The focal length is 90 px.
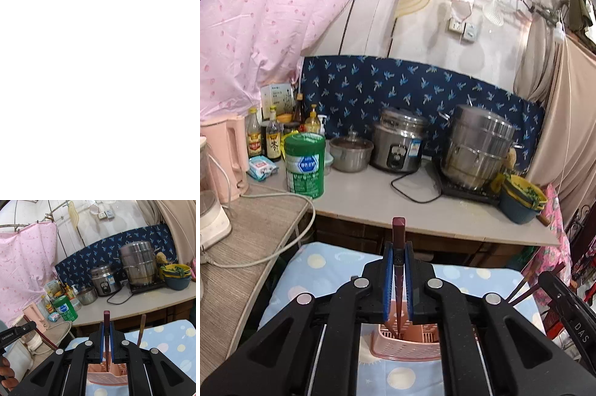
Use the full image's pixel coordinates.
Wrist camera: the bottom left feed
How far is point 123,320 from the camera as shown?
0.629 metres

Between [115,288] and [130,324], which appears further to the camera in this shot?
[115,288]

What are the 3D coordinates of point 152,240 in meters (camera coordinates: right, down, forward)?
(0.548, -0.618, 0.727)

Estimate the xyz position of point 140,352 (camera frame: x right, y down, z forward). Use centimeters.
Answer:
(3.1, 4.0, 5.6)

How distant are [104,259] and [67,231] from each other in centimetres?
67.4

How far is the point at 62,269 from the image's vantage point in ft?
3.674

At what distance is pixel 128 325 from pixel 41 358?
61.9 cm

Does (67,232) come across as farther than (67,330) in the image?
Yes

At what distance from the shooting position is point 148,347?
29.3 cm

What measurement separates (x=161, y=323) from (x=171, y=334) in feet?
1.377

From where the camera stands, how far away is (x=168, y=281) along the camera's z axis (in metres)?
0.508

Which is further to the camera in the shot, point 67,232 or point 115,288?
point 67,232

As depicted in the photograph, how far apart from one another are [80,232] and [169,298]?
116.7 cm

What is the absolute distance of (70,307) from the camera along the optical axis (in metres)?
0.649

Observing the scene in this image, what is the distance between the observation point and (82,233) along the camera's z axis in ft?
3.136

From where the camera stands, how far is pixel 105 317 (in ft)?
0.339

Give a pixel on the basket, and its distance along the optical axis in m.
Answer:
[106, 377], 0.175 m

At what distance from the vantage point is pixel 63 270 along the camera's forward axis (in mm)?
1130
